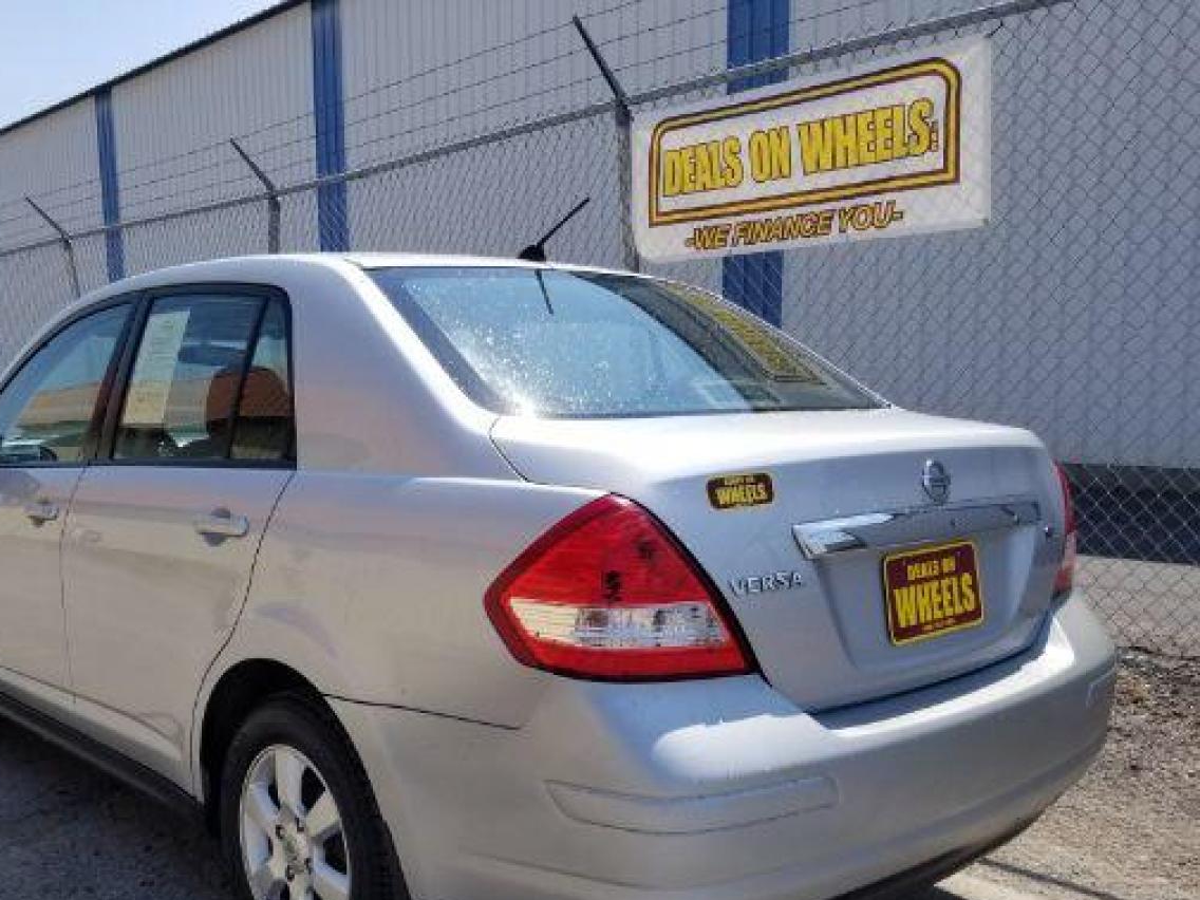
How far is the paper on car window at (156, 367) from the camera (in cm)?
346.1
